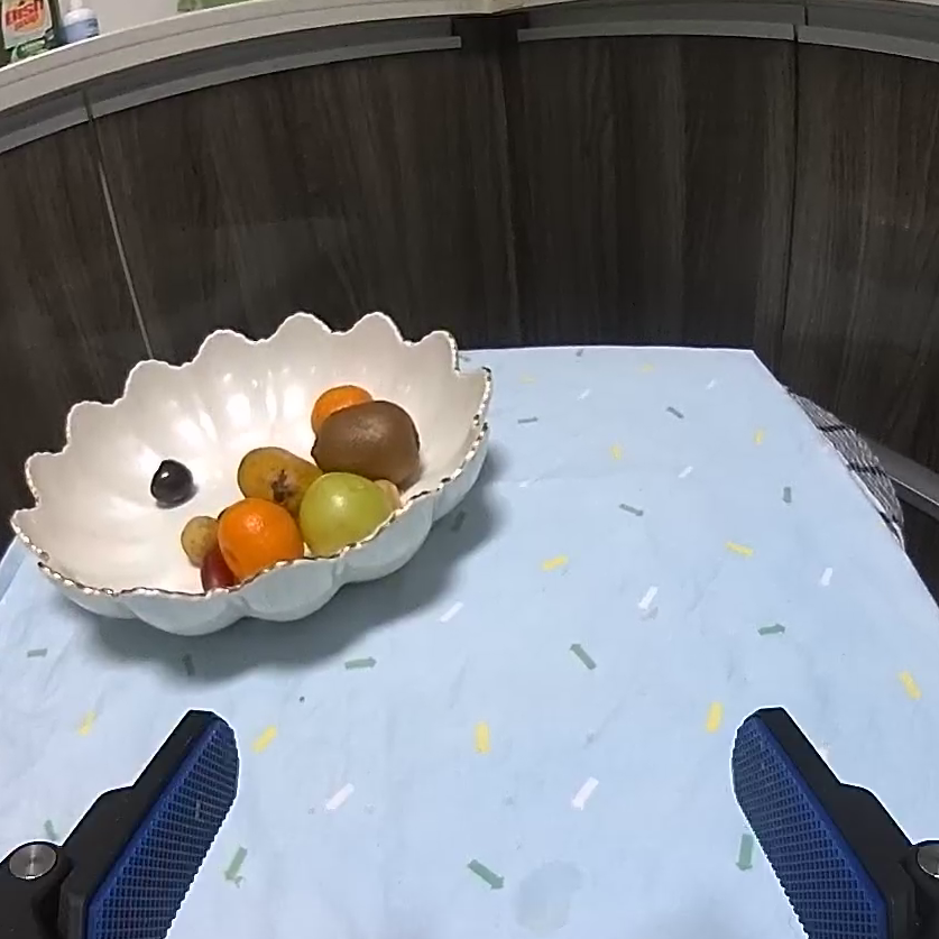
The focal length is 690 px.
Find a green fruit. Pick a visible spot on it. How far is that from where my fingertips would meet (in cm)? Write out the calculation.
Where the fingertips would meet: at (489, 714), depth ~ 12.9 cm
Green fruit: at (342, 509), depth ~ 33.4 cm
Forward = object depth - fingertip depth = 33.4 - 12.9 = 20.5 cm
Right of the fingertips ~ -7.0 cm
Down from the fingertips ~ -4.4 cm
Distance = sqrt(forward**2 + right**2 + down**2) = sqrt(20.5**2 + (-7.0)**2 + (-4.4)**2) = 22.1 cm
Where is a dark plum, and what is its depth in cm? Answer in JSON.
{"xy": [172, 481], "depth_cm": 40.8}
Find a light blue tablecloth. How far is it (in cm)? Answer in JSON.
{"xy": [587, 706], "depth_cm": 28.4}
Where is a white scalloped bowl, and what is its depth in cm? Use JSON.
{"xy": [116, 448], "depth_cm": 41.9}
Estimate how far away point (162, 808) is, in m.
0.081
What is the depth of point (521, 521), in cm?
38.9
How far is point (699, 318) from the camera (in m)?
0.605
